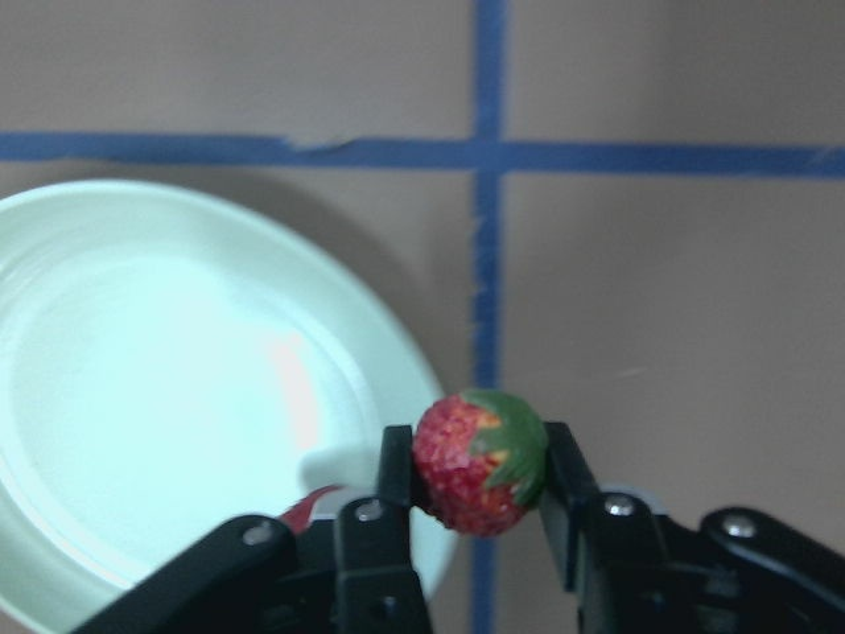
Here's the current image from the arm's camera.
**For the red strawberry @ (479,441), is its width over 60mm?**
nope

